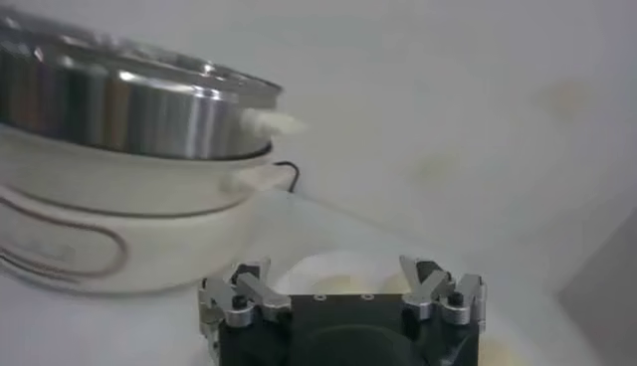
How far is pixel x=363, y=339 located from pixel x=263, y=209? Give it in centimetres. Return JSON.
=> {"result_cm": 43.3}
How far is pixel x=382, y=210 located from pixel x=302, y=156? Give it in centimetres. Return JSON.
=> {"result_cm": 19.1}
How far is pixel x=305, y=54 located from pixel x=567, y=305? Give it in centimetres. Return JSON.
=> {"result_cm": 64.8}
